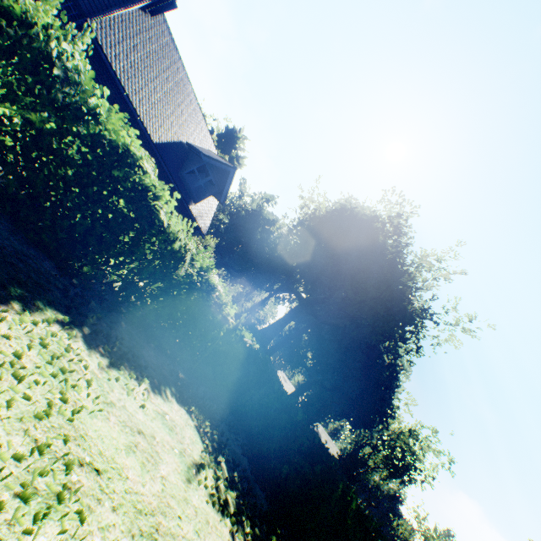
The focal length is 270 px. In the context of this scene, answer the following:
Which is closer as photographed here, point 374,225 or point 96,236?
point 96,236

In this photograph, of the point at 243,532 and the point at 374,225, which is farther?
the point at 374,225

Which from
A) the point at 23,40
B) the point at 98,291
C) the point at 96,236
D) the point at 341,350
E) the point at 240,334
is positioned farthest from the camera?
the point at 341,350

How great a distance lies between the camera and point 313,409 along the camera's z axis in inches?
723

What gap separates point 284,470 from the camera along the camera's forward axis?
959cm

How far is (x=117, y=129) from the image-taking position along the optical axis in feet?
14.4

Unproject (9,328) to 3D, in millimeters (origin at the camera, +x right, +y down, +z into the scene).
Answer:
(-2789, 619, 2893)

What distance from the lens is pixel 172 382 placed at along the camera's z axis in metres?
6.66

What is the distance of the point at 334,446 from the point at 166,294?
59.7 metres

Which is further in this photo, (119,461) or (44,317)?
(44,317)

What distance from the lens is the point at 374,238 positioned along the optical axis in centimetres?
3644

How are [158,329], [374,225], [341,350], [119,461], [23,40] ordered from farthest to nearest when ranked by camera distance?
[341,350] → [374,225] → [158,329] → [23,40] → [119,461]

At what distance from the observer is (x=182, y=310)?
6.84m

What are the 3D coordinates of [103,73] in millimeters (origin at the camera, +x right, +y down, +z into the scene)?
(-6823, -8032, 11055)

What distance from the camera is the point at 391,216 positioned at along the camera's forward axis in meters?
37.3

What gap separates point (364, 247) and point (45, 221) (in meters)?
34.3

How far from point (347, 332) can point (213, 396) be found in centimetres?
3873

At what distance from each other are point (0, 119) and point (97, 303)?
127 inches

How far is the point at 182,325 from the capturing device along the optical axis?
24.3 ft

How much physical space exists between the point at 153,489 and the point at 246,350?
242 inches

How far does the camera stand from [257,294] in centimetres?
6875

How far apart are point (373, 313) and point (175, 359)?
34.0 metres

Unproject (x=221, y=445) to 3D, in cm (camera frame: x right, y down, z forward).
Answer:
(-129, 454, 704)
